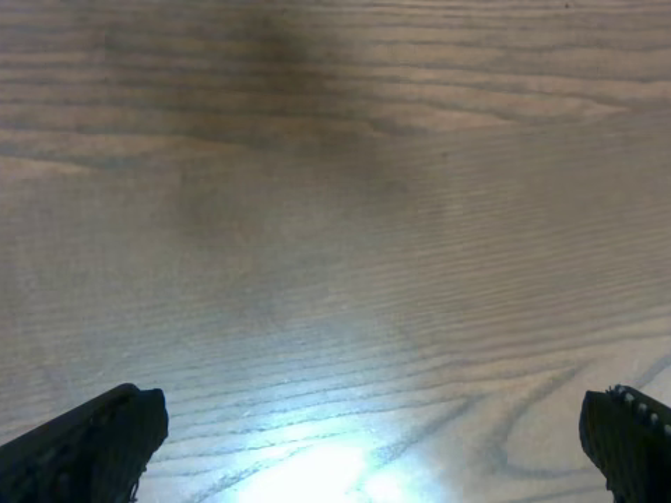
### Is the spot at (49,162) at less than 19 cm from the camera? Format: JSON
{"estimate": false}

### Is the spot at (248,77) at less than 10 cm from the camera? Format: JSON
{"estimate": false}

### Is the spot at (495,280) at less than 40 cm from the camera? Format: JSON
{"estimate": true}

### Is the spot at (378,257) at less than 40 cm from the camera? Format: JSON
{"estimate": true}

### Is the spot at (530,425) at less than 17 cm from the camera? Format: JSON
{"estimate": false}

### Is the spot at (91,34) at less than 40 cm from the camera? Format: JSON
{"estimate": true}

